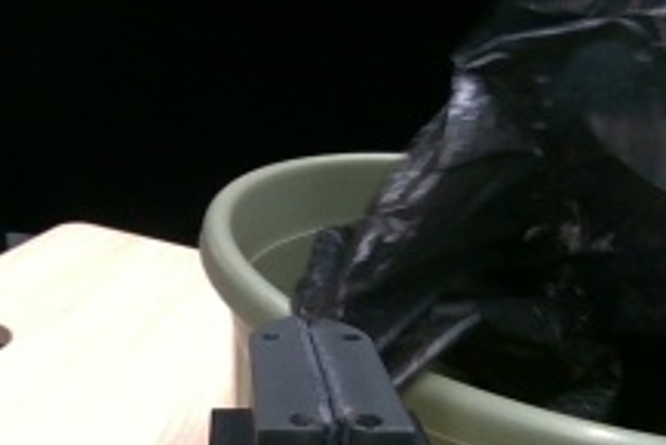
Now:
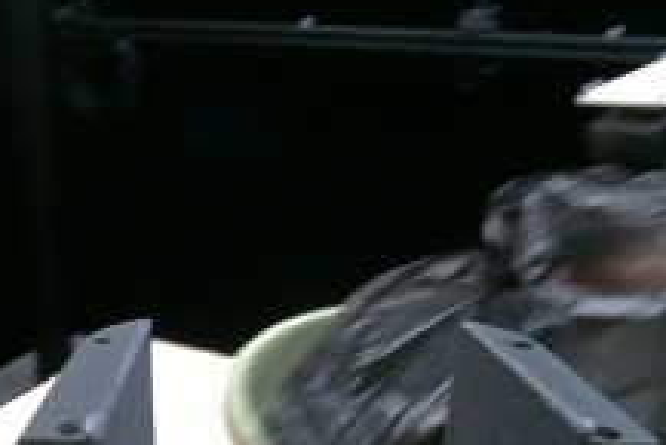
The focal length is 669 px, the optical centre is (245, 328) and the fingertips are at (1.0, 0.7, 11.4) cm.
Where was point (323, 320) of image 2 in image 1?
[319, 161]
